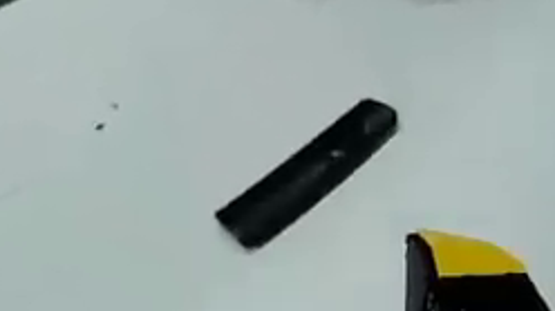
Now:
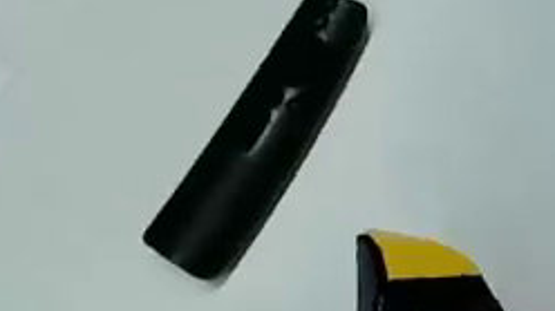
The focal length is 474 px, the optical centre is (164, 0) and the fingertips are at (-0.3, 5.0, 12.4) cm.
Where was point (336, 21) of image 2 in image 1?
[376, 120]
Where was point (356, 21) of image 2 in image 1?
[388, 123]
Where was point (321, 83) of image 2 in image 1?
[352, 155]
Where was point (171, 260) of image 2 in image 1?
[228, 229]
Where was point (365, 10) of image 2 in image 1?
[396, 118]
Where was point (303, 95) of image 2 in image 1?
[341, 157]
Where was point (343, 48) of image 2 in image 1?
[374, 138]
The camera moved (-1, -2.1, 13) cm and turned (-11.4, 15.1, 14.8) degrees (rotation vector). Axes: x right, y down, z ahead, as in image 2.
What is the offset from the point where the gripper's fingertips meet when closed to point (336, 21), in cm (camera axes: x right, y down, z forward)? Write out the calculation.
Match in image 1: (376, 120)
Lens distortion: too large to triangulate
Depth ≈ 22.3 cm
Right of the camera ≈ 8.5 cm
Down from the camera ≈ 1.0 cm
From the fingertips = (right, down, depth) - fingertips = (8.5, 1.0, 22.3) - (-0.3, 5.0, 12.4) = (8.8, -4.0, 9.9) cm
If I closed now, would that point be between the fingertips? no
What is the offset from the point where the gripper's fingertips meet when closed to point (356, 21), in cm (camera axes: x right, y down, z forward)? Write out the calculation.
Match in image 1: (388, 123)
Lens distortion: too large to triangulate
Depth ≈ 21.9 cm
Right of the camera ≈ 9.4 cm
Down from the camera ≈ 1.0 cm
From the fingertips = (right, down, depth) - fingertips = (9.4, 1.0, 21.9) - (-0.3, 5.0, 12.4) = (9.7, -4.0, 9.5) cm
If I closed now, would that point be between the fingertips? no
